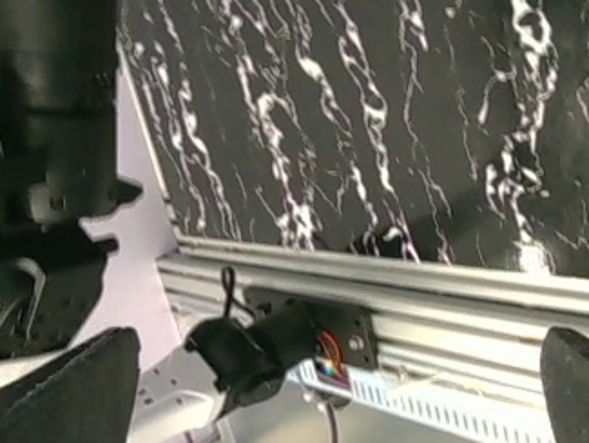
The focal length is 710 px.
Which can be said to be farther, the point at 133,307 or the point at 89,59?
the point at 133,307

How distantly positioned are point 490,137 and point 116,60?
0.281 metres

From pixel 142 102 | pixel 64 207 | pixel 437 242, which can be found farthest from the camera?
pixel 142 102

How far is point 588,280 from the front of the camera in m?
0.481

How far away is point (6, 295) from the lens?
0.331m

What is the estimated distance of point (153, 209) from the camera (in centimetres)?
98.4

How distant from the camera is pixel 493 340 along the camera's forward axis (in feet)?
1.867

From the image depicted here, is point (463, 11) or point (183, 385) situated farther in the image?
point (183, 385)

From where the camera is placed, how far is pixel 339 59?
0.588 metres

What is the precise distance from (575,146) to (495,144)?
63 millimetres

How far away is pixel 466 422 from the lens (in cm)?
62.8

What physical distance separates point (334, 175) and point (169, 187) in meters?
0.309

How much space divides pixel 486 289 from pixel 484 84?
0.542 ft

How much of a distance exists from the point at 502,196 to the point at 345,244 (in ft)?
0.636

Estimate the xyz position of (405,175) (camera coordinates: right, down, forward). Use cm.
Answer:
(9.1, -3.8, 58.0)

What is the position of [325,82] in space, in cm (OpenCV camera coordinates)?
(2.7, -11.8, 61.2)

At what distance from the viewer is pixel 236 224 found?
0.802 metres

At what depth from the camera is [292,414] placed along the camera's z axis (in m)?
0.867

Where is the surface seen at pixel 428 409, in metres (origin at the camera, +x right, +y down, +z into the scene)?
(0.128, 0.178, 0.663)

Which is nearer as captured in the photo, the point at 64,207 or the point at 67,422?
the point at 67,422

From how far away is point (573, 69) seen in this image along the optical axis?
43.7 cm

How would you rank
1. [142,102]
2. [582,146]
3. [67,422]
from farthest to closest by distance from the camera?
[142,102] > [582,146] > [67,422]

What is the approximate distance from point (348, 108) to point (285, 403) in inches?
16.53
